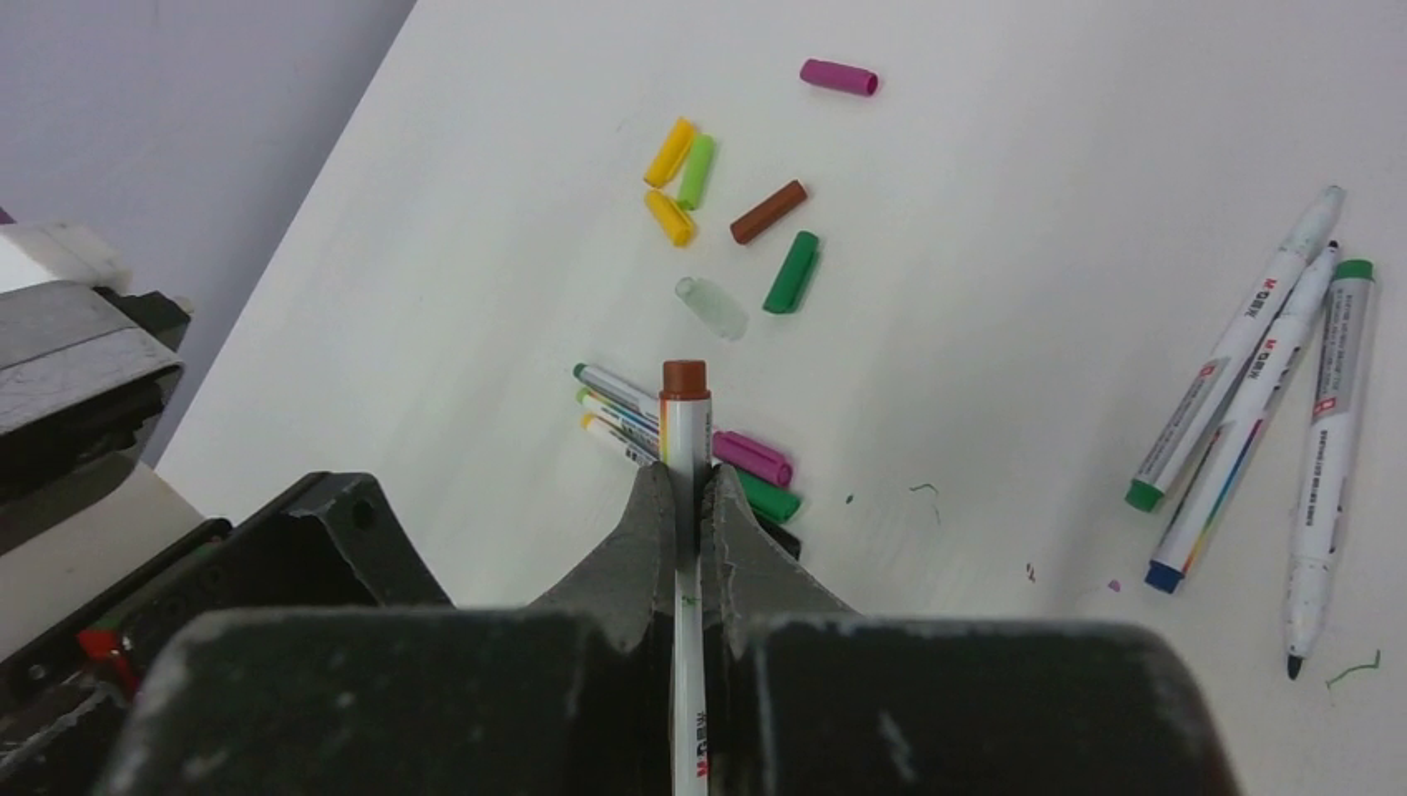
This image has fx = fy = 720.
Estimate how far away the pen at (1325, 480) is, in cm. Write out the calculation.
Actual span ≈ 13.2 cm
Endpoints: (1298, 671), (1358, 261)
Apparent span = √((1358 − 1298)² + (671 − 261)²) = 414 px
Depth = focal length × actual span / apparent span = 720 × 13.2 / 414 = 23.0 cm
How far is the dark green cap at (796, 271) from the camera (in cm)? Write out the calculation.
Actual span ≈ 4.2 cm
Endpoints: (776, 314), (814, 236)
Apparent span = √((814 − 776)² + (314 − 236)²) = 87 px
Depth = focal length × actual span / apparent span = 720 × 4.2 / 87 = 34.8 cm
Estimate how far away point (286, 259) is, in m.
0.61
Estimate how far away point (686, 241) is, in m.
0.39
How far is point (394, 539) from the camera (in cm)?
18.0
